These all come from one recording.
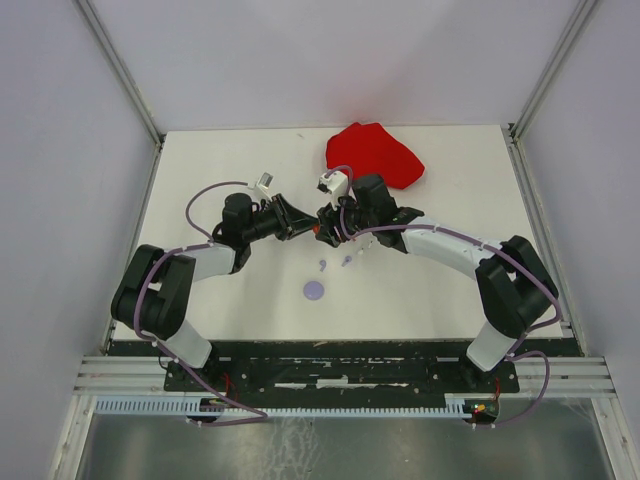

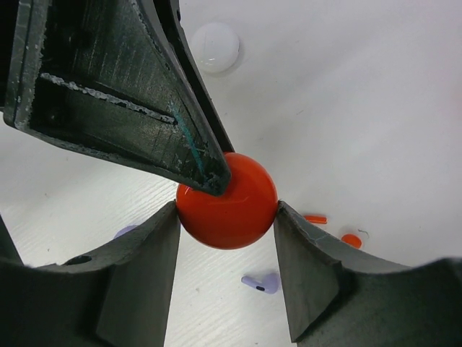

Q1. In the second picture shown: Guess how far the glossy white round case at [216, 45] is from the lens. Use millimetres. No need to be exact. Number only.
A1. 273

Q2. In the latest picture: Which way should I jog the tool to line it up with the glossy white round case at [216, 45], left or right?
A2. left

